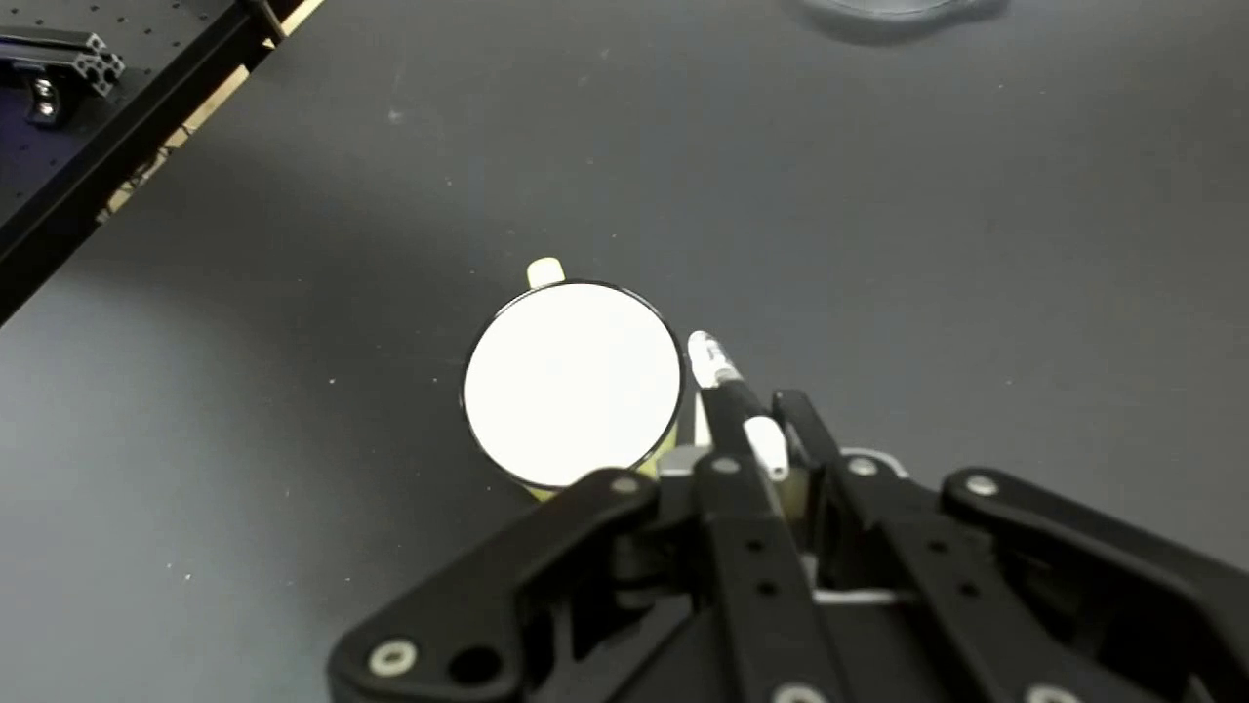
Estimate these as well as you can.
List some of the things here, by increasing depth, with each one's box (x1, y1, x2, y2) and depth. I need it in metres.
yellow mug: [461, 258, 686, 500], 0.303 m
black perforated metal board: [0, 0, 260, 321], 0.479 m

